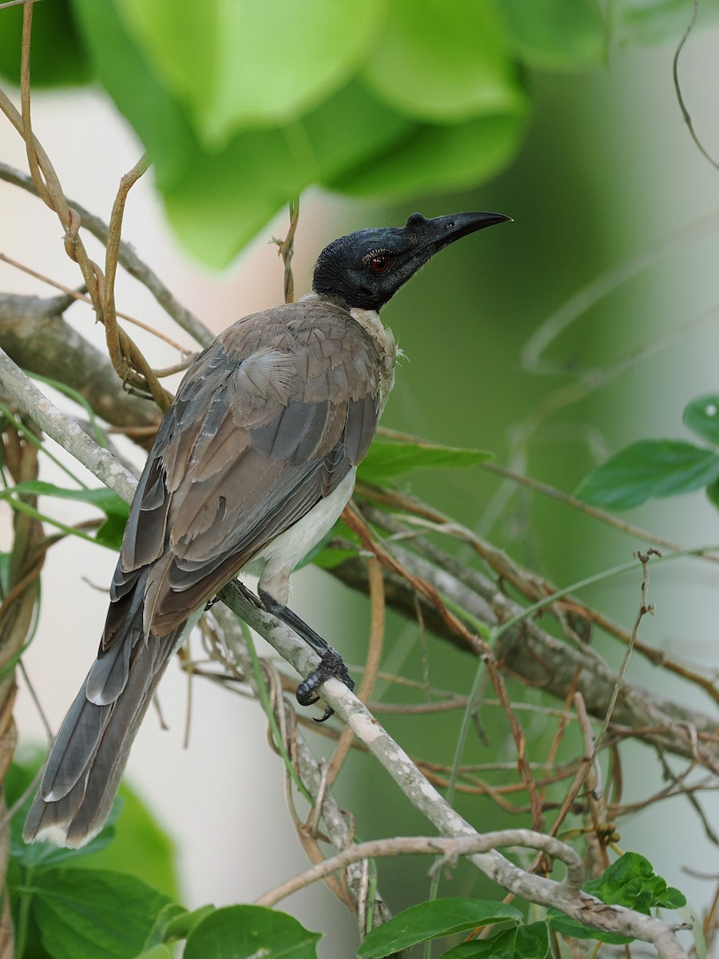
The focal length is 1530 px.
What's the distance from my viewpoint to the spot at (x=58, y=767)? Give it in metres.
Looks like 0.499 metres.
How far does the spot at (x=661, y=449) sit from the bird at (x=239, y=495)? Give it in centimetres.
18.0 centimetres
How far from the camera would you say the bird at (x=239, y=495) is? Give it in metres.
It's about 0.562 metres away.
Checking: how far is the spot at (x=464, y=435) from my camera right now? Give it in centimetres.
82.5 centimetres.
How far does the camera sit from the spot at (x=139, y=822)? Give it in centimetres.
66.8 centimetres from the camera.
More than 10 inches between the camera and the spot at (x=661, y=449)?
yes
